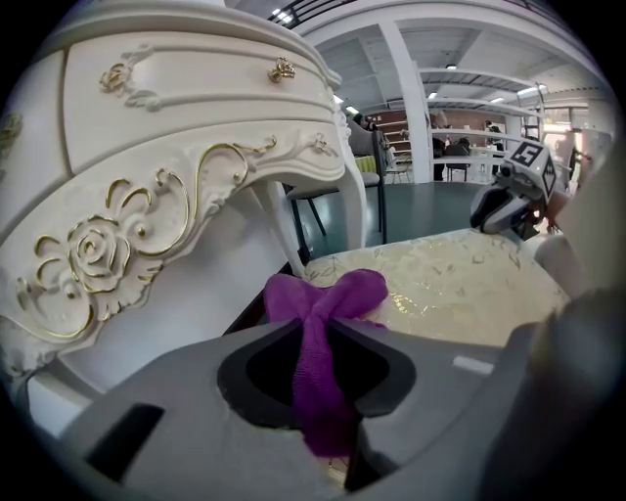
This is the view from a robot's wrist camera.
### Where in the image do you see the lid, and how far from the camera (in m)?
I can't tell, because I don't see any lid.

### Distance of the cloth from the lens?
0.123 m.

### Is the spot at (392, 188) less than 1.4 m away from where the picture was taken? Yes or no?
No.

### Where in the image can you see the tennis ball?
I can't answer that: there isn't a tennis ball in the photo.

